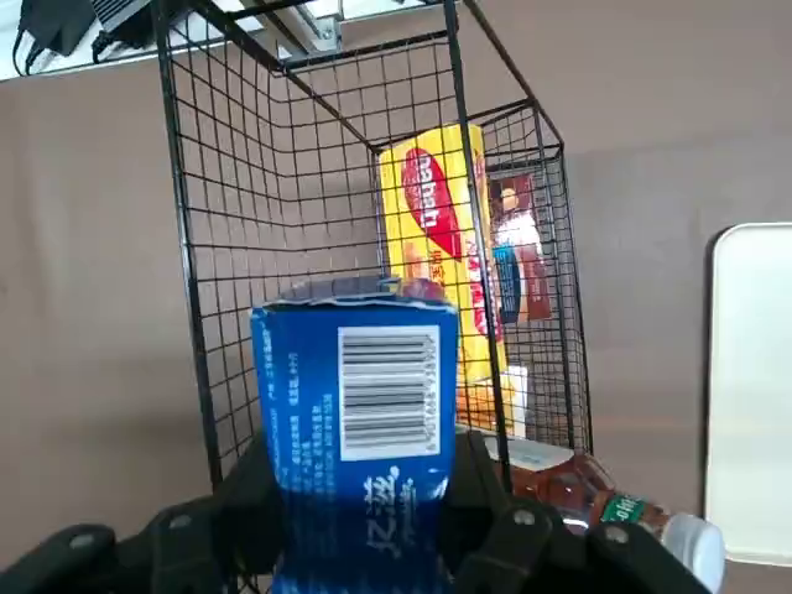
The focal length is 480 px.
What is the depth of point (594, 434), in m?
0.563
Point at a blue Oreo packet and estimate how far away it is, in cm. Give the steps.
Location: (355, 353)
Endpoints: (266, 436), (453, 434)
Size in pixels = √((453 - 266)² + (436 - 434)²) = 187 px
Physical size ≈ 4.3 cm
Distance from the camera = focal length × physical size / size in pixels = 480 × 4.3 / 187 = 11.0 cm
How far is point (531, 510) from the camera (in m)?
0.104
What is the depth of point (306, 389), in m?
0.107
